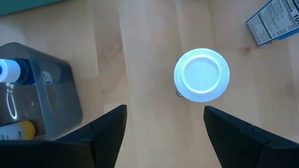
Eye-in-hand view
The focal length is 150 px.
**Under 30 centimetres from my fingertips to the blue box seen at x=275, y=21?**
Yes

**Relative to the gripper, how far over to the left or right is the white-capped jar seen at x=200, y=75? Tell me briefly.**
Close to 3.0 centimetres to the right.

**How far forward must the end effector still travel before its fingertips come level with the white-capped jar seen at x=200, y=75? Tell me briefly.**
2.1 centimetres ahead.

